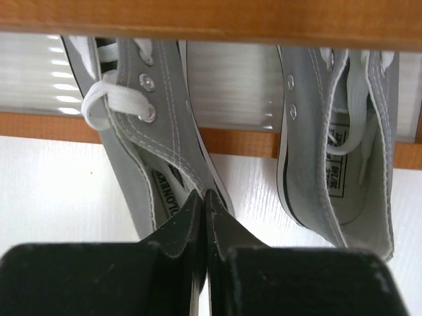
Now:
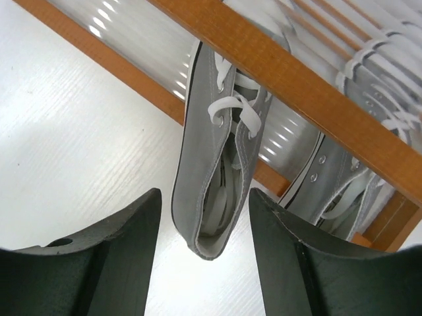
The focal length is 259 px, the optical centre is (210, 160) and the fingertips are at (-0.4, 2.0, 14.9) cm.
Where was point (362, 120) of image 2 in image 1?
out of view
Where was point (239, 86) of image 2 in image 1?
[111, 62]
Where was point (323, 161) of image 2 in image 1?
[292, 84]
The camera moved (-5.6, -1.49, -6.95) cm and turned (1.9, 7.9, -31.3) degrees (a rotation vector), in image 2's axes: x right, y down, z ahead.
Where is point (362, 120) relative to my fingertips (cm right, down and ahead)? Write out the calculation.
In image 1: out of view, so can't triangulate
Depth by eye ≈ 13.2 cm
Right of the camera = (x − centre x) × depth ÷ focal length = (362 − 210) × 13.2 ÷ 259 = 7.7 cm
Down from the camera = (y − centre y) × depth ÷ focal length = (120 − 160) × 13.2 ÷ 259 = -2.0 cm
From the fingertips = (right, down, depth) − fingertips = (7.7, -2.0, 13.2) − (-0.4, 2.0, 14.9) = (8.1, -4.0, -1.7) cm
Would closing now pinch that exact spot? no
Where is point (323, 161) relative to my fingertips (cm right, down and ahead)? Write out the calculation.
In image 1: (292, 84)
Lens distortion: small
With the camera's turn undone = (292, 84) rotated by (-1.9, -7.9, 31.3) degrees = (279, 137)
Parallax in x = 279 − 323 = -44 px
Pixels from centre = 279 − 210 = 69 px
Depth = (focal length × move right − pixels from centre × move ahead) ÷ parallax = (259 × (-5.6) − 69 × (-6.95)) ÷ (-44) = (-1450.4 − (-479.55)) ÷ (-44) = -970.85 ÷ (-44) = 22.1 cm
Right of the camera = (x − centre x) × depth ÷ focal length = (323 − 210) × 22.1 ÷ 259 = 9.6 cm
Down from the camera = (y − centre y) × depth ÷ focal length = (161 − 160) × 22.1 ÷ 259 = 0.1 cm
From the fingertips = (right, down, depth) − fingertips = (9.6, 0.1, 22.1) − (-0.4, 2.0, 14.9) = (10.0, -1.9, 7.2) cm
Would closing now pinch that exact spot? no
